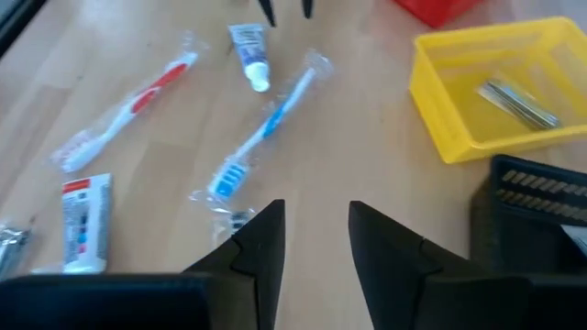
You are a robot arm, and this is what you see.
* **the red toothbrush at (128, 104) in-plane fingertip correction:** left: 16 centimetres, up: 1 centimetre
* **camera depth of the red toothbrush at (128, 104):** 27 centimetres
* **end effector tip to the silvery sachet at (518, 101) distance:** 29 centimetres
